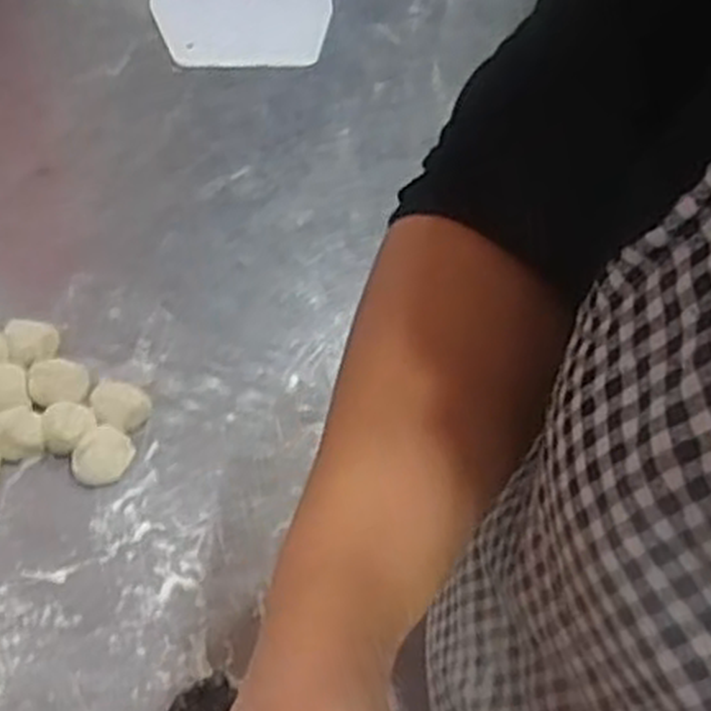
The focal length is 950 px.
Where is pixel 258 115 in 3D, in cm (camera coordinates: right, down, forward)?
(-7.7, -18.2, 74.0)

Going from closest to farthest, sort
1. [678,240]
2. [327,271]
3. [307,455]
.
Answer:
[678,240], [307,455], [327,271]

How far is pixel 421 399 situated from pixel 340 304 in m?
0.32

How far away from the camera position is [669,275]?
0.872 feet

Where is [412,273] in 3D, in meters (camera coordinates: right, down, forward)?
(0.020, -0.030, 0.367)

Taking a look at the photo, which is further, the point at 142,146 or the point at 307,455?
the point at 142,146

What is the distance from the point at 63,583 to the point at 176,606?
66mm

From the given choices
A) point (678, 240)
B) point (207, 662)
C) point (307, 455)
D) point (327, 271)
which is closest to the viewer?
point (678, 240)

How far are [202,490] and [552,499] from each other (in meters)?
0.30

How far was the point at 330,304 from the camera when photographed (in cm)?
65.1

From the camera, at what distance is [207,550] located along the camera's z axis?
1.752 ft

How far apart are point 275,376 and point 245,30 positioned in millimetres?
338

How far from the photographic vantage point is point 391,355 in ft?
1.16

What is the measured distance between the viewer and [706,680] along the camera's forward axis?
25.1 centimetres

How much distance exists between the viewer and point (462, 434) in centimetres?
35.1

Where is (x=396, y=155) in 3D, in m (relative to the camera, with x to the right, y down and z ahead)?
(0.027, -0.149, 0.742)

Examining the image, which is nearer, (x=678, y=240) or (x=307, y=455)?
(x=678, y=240)

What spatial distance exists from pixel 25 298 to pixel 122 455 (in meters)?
0.14

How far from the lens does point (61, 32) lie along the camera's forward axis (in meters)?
0.77

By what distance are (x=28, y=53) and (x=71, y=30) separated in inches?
1.68

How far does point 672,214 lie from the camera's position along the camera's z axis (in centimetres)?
26.1

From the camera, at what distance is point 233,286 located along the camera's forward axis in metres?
0.64

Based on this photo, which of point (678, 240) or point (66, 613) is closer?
point (678, 240)
